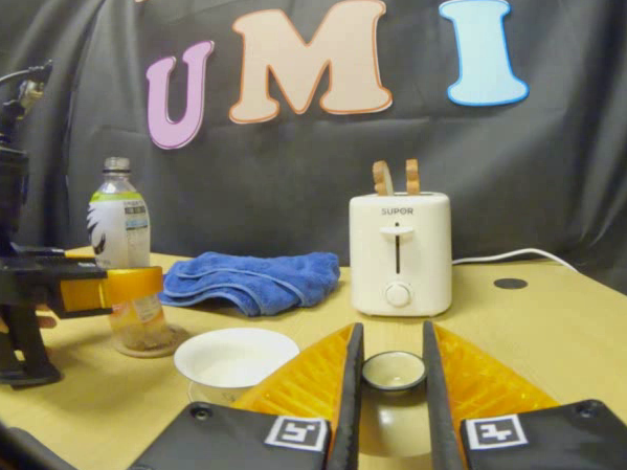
How far away from the viewer does the surface at <364, 287> sit?
Approx. 17.5 inches.
What's the depth to the bottle? Write 'unknown' for anything that's not in the picture.
Approx. 11.9 inches.
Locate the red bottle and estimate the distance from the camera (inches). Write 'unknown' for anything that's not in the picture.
unknown
